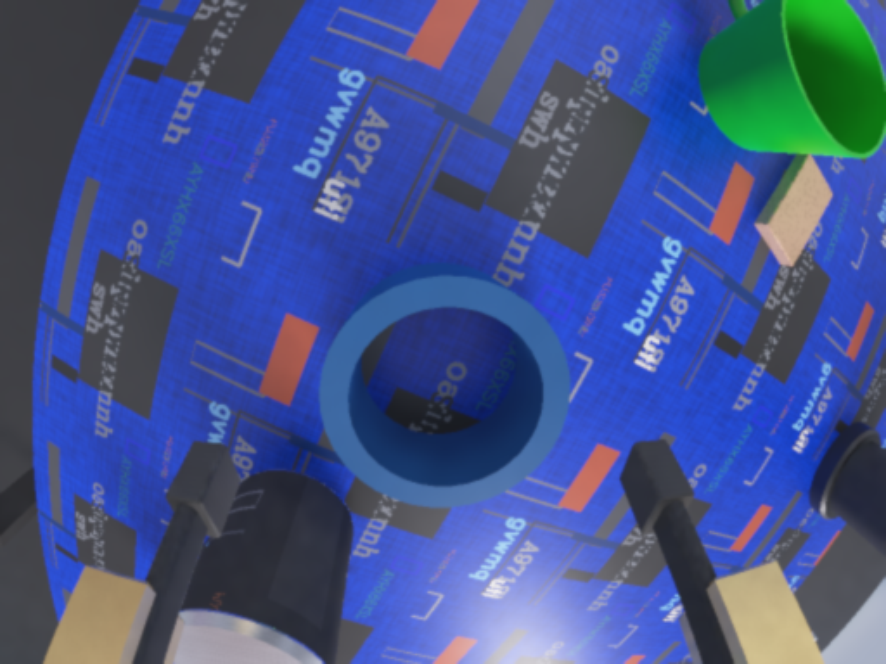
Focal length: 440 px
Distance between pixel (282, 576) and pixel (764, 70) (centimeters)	29
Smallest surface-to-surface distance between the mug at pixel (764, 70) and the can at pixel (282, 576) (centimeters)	28
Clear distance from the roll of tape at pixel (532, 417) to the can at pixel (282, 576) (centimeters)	4
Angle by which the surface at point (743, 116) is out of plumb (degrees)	6
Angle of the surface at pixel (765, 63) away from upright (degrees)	6
